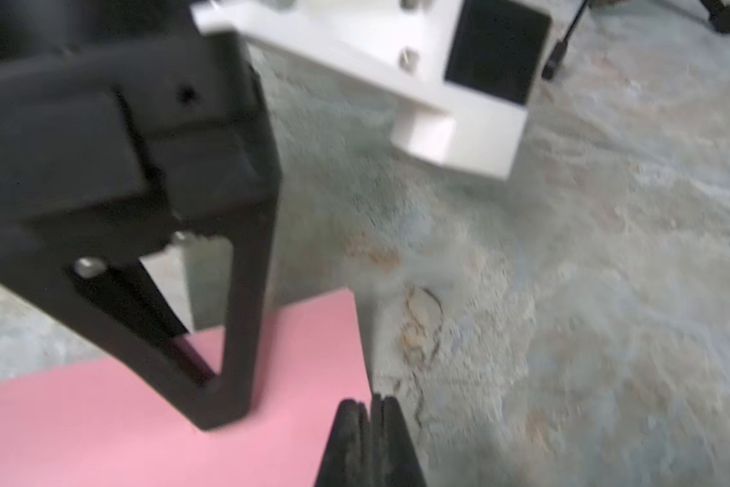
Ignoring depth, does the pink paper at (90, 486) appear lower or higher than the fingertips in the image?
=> lower
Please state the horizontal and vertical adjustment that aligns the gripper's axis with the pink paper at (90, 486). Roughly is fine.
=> left by 8 centimetres / down by 4 centimetres
